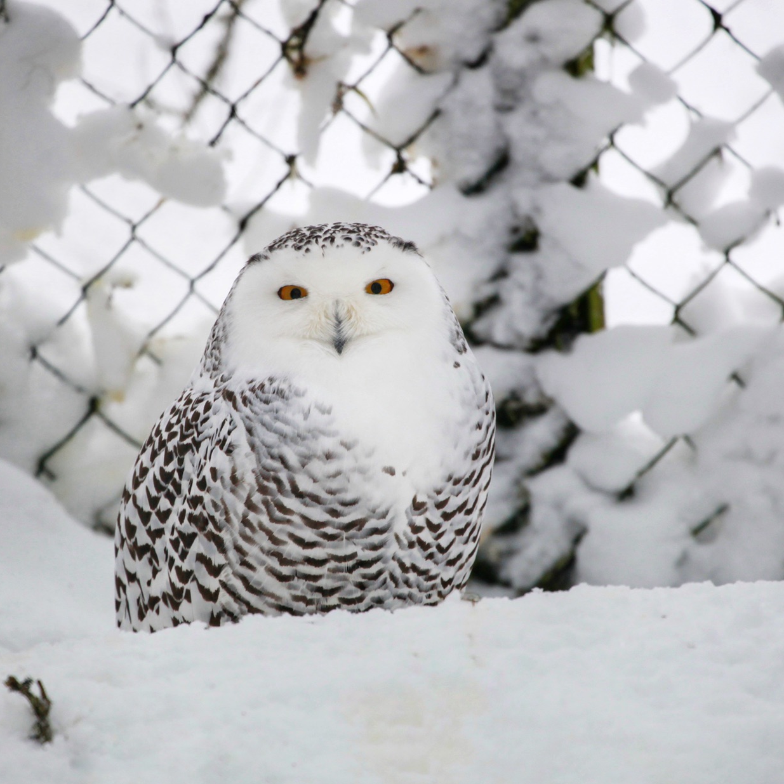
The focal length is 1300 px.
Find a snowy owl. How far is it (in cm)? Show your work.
Pixel: (313, 446)
Edges: (157, 629), (431, 274)
Apparent span = √((431 − 157)² + (629 − 274)²) = 448 px
Real span ≈ 35.0 cm
Depth = focal length × real span / apparent span = 1300 × 35.0 / 448 = 101.6 cm
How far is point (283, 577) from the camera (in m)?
1.002
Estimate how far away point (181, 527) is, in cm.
103.3
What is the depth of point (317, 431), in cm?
98.4
